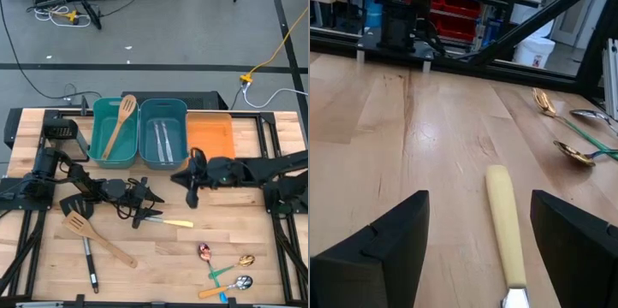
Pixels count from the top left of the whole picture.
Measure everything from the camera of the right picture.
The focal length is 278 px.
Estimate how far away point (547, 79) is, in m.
0.511
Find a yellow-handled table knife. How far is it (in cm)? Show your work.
Location: (503, 227)
Edges: (496, 238), (519, 235)
Apparent size = sqrt((519 - 496)^2 + (238 - 235)^2) = 23 px
Actual size ≈ 1.5 cm
Depth = focal length * actual size / apparent size = 278 * 1.5 / 23 = 18.1 cm
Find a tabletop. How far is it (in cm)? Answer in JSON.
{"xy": [394, 128], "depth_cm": 27.7}
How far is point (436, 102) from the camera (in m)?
0.358
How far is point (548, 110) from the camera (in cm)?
40.1
